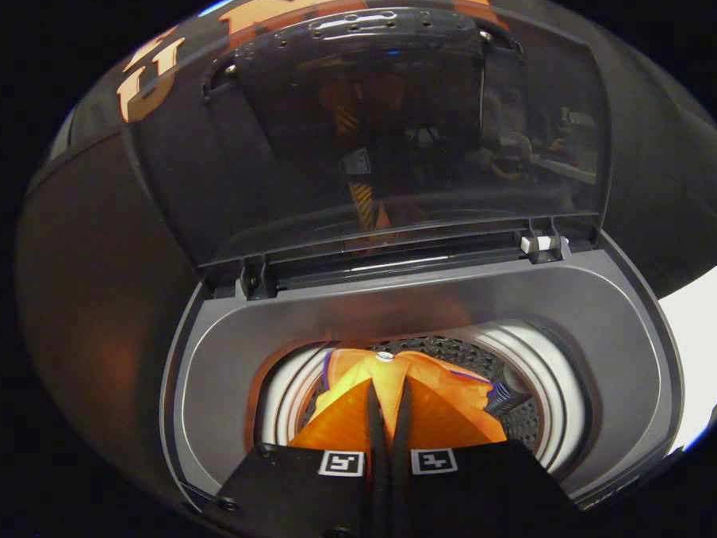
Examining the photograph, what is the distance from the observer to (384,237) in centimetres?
18.5

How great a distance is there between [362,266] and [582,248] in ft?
0.58

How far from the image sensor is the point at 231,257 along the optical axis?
0.22 metres

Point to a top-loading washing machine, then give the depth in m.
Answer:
(573, 317), 0.146 m

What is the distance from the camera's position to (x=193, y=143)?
14.5 centimetres

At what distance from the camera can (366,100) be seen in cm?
12.7

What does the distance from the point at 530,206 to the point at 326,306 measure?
168mm

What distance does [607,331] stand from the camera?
11.6 cm

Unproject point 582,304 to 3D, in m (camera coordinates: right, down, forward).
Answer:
(0.164, 0.028, 0.137)

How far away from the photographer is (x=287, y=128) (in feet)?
0.47

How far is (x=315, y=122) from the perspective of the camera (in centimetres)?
14.0

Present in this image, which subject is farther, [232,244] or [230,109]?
[232,244]

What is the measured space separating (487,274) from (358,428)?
0.410 feet

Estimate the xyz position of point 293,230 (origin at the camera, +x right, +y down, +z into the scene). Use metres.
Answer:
(-0.051, -0.034, 0.196)

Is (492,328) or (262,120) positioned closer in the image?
(262,120)

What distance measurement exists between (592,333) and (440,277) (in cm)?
13.7

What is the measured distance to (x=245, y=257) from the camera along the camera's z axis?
0.21 m

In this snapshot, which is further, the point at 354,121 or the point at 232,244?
the point at 232,244

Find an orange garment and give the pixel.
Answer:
(423, 388)
